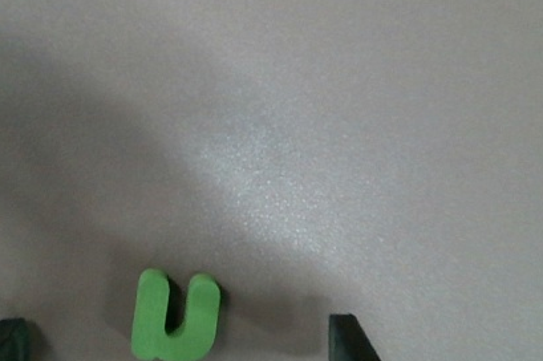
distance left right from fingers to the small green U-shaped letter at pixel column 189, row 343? Right: 0.4 centimetres
